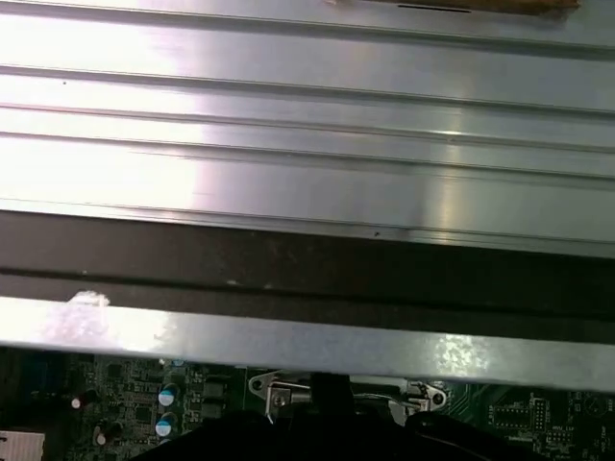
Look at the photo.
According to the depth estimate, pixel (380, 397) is 19 centimetres from the camera.
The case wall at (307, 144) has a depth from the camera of 23 centimetres.
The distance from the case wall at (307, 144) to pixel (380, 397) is 15 centimetres.
